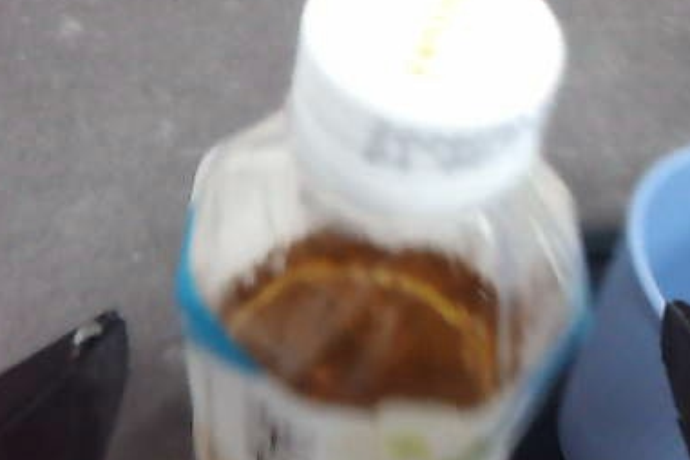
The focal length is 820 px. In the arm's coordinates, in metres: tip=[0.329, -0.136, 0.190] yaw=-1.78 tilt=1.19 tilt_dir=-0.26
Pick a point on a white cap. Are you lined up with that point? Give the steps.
White cap: at (430, 53)
Spot straight below the gripper: (404, 331)
Error right in the picture ≈ -0.002 m
Error up in the picture ≈ 0.012 m
Picture right, in the arm's axes = (cos(yaw), sin(yaw)) = (cos(-1.78), sin(-1.78)) = (-0.208, -0.978)
Picture up, in the arm's axes = (-sin(yaw), cos(yaw)) = (0.978, -0.208)
Move = error right × picture right + error up × picture up = -0.002 × (-0.208, -0.978) + 0.012 × (0.978, -0.208) = (0.012, -0.001) m
Target = tip + move = (0.329, -0.136) + (0.012, -0.001) = (0.341, -0.137) m
Length of the move = √(0.012² + (-0.001)²) = 0.012 m
Lined up (within 0.02 m)? 0.012 < 0.02, so yes
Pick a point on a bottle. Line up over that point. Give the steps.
Bottle: at (384, 314)
Spot straight below the gripper: (404, 331)
Error right in the picture ≈ -0.004 m
Error up in the picture ≈ -0.002 m
Picture right, in the arm's axes = (cos(yaw), sin(yaw)) = (cos(-1.78), sin(-1.78)) = (-0.208, -0.978)
Picture up, in the arm's axes = (-sin(yaw), cos(yaw)) = (0.978, -0.208)
Move = error right × picture right + error up × picture up = -0.004 × (-0.208, -0.978) + (-0.002) × (0.978, -0.208) = (-0.001, 0.004) m
Target = tip + move = (0.329, -0.136) + (-0.001, 0.004) = (0.328, -0.132) m
Length of the move = √((-0.001)² + 0.004²) = 0.004 m
Lined up before the move (within 0.02 m)? 0.004 < 0.02, so yes
